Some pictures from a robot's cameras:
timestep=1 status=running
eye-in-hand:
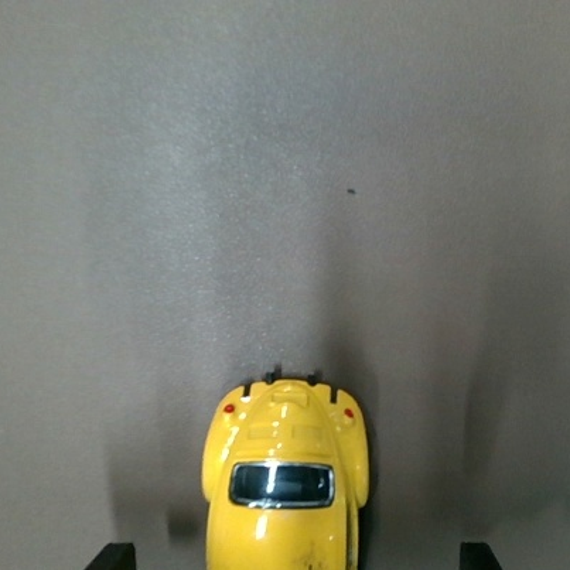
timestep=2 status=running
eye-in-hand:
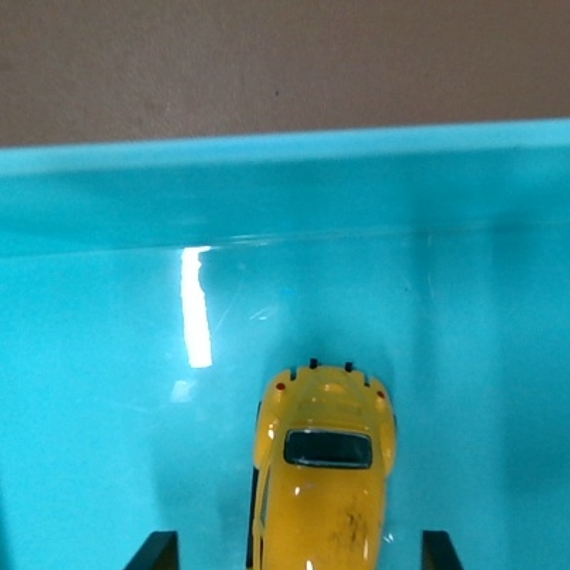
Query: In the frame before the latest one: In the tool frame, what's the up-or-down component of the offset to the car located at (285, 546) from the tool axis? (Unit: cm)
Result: 1.6 up
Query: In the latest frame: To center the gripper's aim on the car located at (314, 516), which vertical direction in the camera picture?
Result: up
